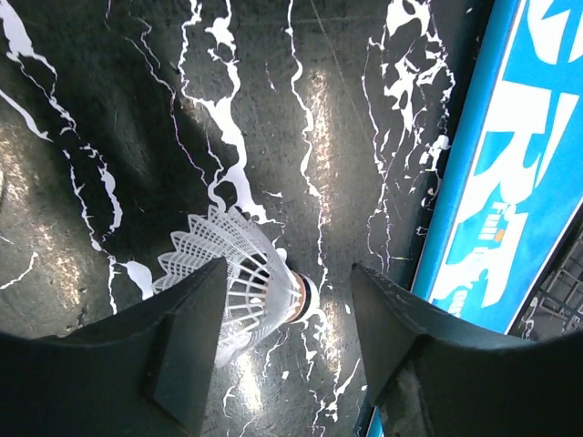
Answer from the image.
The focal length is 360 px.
**Question:** Lateral offset, tool tip to the small white feather shuttlecock located at (x=268, y=296)?
**Answer:** 0.011 metres left

**Question:** How far does the arm still need to advance before the fingertips are even with the small white feather shuttlecock located at (x=268, y=296)?
**Answer:** 0.007 metres

